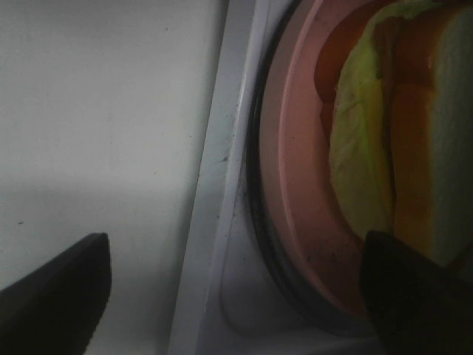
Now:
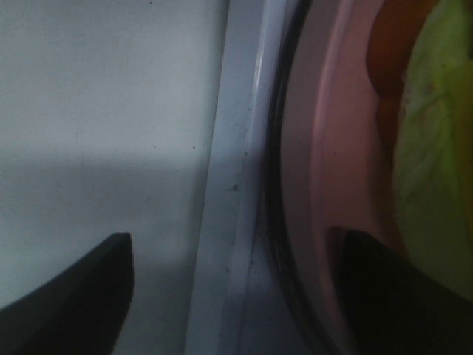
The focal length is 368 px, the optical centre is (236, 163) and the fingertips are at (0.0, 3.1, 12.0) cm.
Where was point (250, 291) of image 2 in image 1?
[231, 236]
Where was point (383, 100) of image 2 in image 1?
[324, 104]
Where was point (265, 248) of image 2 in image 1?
[244, 205]
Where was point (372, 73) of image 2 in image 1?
[318, 86]
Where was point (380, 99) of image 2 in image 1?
[323, 103]
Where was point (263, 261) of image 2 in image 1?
[241, 215]
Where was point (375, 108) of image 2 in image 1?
[319, 109]
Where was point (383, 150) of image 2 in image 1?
[325, 138]
